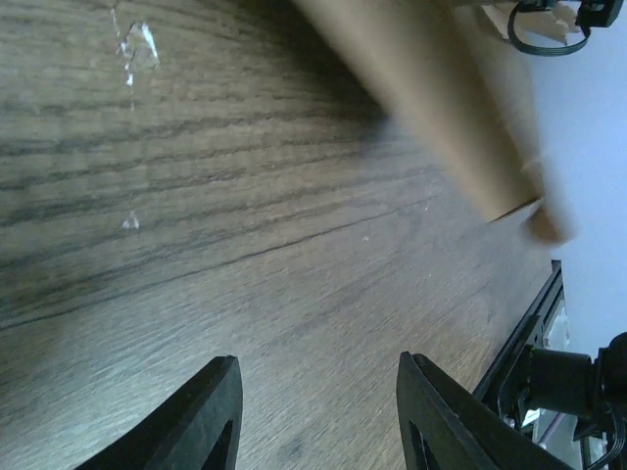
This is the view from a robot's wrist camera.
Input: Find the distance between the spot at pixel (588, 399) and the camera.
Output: It's 36.4 cm away.
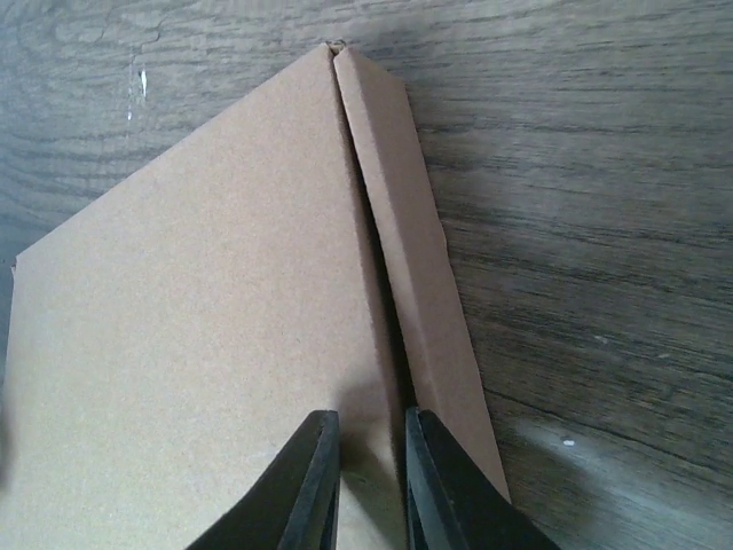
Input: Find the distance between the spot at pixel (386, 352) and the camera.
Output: It's 9.2 cm away.
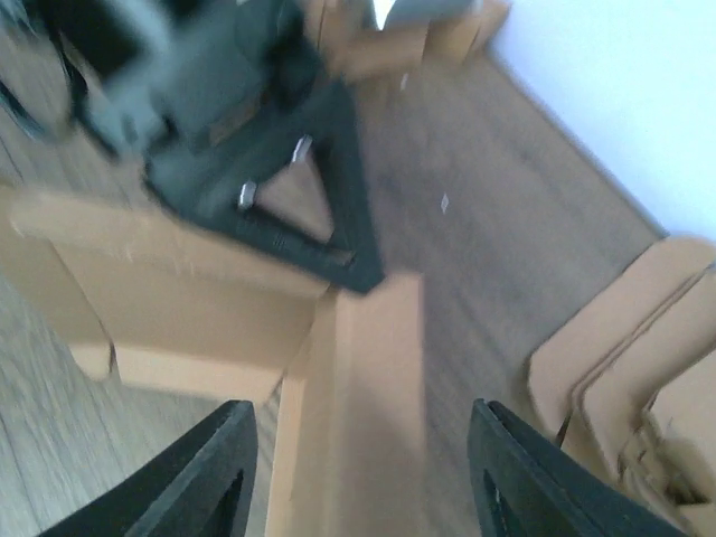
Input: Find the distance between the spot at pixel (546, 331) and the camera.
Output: It's 43.4 cm away.
